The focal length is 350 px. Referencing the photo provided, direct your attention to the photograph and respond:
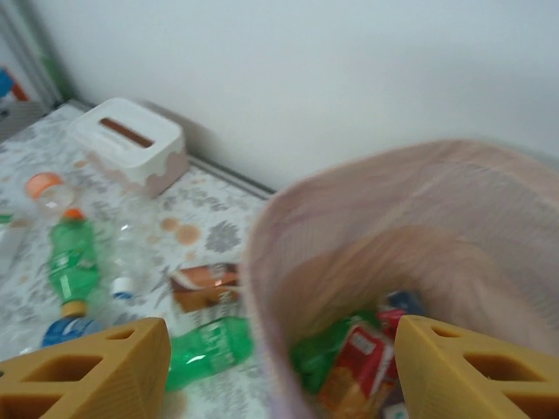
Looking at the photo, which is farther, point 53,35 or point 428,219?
point 53,35

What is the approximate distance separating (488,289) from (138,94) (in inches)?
27.57

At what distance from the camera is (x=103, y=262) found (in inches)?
20.94

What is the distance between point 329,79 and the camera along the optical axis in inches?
17.23

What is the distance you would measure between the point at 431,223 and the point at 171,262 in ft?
1.277

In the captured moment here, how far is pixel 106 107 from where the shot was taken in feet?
2.119

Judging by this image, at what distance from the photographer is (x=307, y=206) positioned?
268mm

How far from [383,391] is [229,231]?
335 millimetres

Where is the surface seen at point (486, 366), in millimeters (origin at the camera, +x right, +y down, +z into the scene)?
(43, 33, 72)

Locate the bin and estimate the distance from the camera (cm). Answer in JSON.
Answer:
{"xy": [419, 219], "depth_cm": 31.3}

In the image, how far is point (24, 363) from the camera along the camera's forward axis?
0.221ft

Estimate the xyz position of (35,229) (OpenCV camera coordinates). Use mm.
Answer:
(-416, 35, 579)

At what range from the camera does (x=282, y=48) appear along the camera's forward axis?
17.46 inches

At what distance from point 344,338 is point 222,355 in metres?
0.146

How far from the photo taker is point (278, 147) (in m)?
0.581

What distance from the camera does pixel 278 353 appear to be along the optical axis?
0.180 metres

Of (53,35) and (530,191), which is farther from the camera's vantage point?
(53,35)

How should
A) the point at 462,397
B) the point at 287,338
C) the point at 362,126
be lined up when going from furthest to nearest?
the point at 362,126 → the point at 287,338 → the point at 462,397
